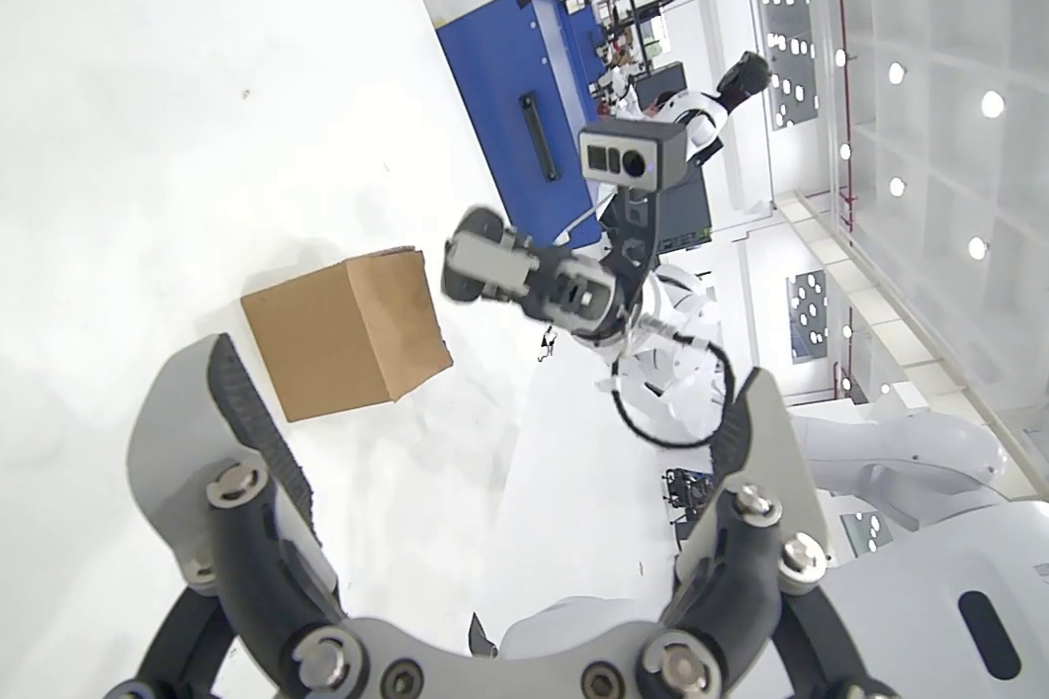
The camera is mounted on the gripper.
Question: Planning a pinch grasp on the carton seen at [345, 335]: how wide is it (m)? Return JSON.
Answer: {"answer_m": 0.107}

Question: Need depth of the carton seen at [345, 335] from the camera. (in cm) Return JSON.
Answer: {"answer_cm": 25.8}

